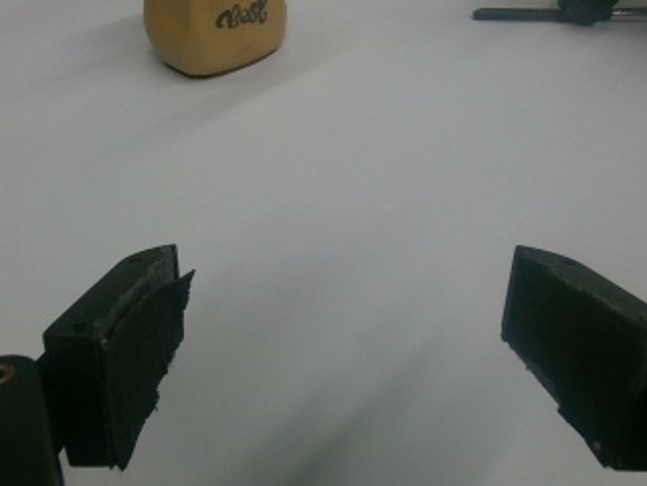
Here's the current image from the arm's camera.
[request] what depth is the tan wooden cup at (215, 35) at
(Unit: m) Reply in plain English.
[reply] The range from the camera to the tan wooden cup at (215, 35) is 0.235 metres.
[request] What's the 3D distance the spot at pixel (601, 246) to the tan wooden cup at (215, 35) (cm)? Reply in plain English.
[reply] Going straight from the spot at pixel (601, 246) to the tan wooden cup at (215, 35) covers 21.8 centimetres.
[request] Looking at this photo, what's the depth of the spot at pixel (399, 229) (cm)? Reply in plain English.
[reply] The camera sees the spot at pixel (399, 229) at a depth of 19.6 centimetres.
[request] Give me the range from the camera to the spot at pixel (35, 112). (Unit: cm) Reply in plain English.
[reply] The spot at pixel (35, 112) has a depth from the camera of 23.0 centimetres.
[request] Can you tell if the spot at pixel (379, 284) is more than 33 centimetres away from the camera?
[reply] No.
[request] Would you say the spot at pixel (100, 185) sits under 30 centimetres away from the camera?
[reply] Yes.
